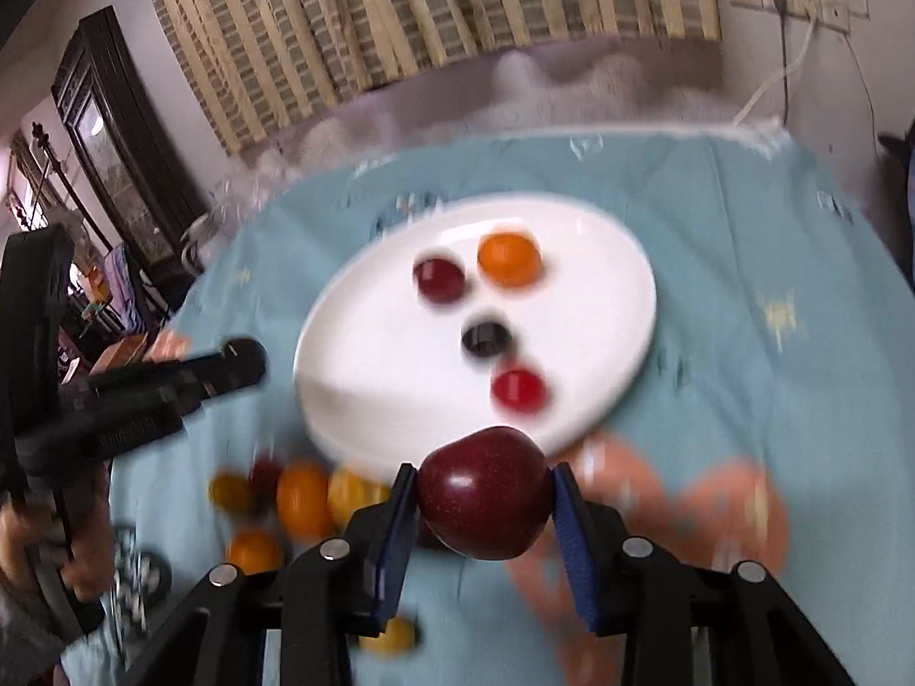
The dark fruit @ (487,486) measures 3.8 centimeters across.
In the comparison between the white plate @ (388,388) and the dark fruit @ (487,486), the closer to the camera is the dark fruit.
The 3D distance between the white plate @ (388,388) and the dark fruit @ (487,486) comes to 18.0 centimeters.
